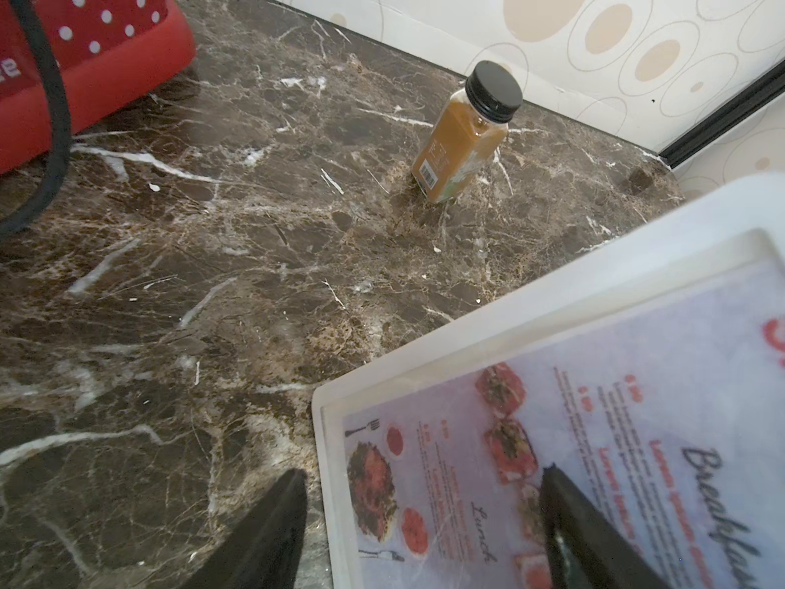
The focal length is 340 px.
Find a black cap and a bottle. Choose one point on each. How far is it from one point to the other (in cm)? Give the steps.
Black cap: pixel (493, 92), depth ≈ 23.7 cm
Bottle: pixel (470, 129), depth ≈ 25.3 cm
Offset across the image ≈ 2.2 cm
Depth offset = 25.3 − 23.7 = 1.6 cm
Total distance = √(offset across the image² + depth offset²) = √(2.2² + 1.6²) = 2.7 cm
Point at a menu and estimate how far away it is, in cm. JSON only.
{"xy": [692, 405], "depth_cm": 7.3}
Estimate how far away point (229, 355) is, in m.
0.201
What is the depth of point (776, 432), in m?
0.064
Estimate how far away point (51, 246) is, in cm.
18.2
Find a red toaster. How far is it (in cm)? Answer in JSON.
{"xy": [122, 44], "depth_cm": 19.9}
